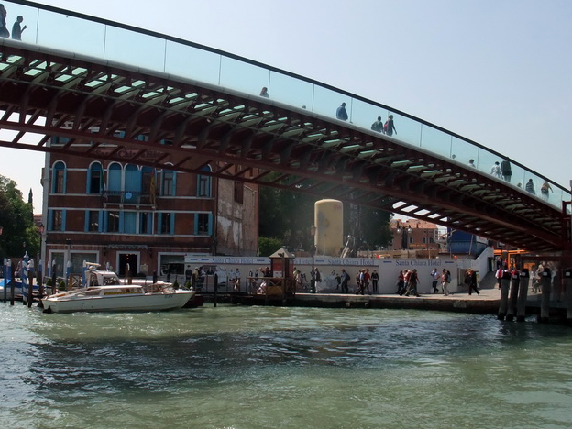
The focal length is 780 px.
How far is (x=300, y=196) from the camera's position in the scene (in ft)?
243

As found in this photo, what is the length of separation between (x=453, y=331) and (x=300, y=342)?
656cm

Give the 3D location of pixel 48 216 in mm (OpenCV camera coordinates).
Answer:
(-13969, 141, 45312)

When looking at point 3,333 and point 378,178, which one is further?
point 378,178

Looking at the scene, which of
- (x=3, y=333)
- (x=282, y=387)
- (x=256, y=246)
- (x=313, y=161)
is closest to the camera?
(x=282, y=387)

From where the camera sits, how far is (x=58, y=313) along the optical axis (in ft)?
96.2

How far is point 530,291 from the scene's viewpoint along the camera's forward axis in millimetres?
35933

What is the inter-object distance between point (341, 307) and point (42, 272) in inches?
567

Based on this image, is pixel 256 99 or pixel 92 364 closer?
pixel 92 364

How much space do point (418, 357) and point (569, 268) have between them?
538 inches

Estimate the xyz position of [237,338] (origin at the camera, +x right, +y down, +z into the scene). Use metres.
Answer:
(-1.31, 3.34, 21.22)

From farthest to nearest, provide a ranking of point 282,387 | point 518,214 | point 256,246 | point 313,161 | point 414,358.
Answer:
point 256,246
point 518,214
point 313,161
point 414,358
point 282,387

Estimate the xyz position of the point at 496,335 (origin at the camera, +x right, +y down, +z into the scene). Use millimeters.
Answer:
(6282, 3619, 23983)

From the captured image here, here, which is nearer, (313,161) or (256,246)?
(313,161)

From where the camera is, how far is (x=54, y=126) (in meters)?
20.2

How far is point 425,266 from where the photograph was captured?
42.0 m

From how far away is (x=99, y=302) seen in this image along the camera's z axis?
97.6 feet

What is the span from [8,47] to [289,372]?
29.2 feet

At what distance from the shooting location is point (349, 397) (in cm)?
1253

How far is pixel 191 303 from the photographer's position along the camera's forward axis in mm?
32763

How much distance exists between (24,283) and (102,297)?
30.3 feet

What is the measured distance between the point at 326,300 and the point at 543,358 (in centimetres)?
1918

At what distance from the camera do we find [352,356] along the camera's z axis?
18.0 metres
